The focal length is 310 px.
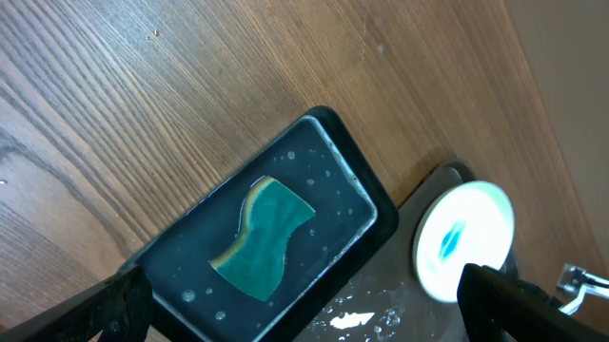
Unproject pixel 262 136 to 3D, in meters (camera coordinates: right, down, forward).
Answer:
(-0.047, -0.039, 0.340)

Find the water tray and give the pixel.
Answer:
(324, 124)

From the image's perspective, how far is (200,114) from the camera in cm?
31.2

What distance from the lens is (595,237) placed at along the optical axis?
0.65 meters

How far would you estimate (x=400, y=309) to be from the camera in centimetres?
44.5

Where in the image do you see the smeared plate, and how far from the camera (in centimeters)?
(466, 238), 48.0 centimeters

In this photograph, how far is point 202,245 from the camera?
323mm

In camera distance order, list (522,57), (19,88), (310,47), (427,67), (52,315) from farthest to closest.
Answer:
(522,57), (427,67), (310,47), (19,88), (52,315)

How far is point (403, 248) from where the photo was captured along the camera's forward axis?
43.6 centimetres

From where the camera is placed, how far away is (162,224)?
1.009ft

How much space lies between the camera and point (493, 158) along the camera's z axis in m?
0.50

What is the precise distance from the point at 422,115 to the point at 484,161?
149mm

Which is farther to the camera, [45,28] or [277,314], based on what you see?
[277,314]

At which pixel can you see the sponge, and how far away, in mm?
(267, 238), 325 mm

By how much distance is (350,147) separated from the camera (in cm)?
37.2

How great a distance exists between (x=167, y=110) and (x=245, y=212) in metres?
0.13

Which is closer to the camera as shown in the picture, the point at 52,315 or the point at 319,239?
the point at 52,315

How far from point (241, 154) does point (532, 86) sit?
1.663 ft

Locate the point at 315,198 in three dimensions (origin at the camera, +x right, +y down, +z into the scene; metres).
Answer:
(0.012, 0.031, 0.369)

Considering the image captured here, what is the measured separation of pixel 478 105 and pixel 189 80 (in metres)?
0.41
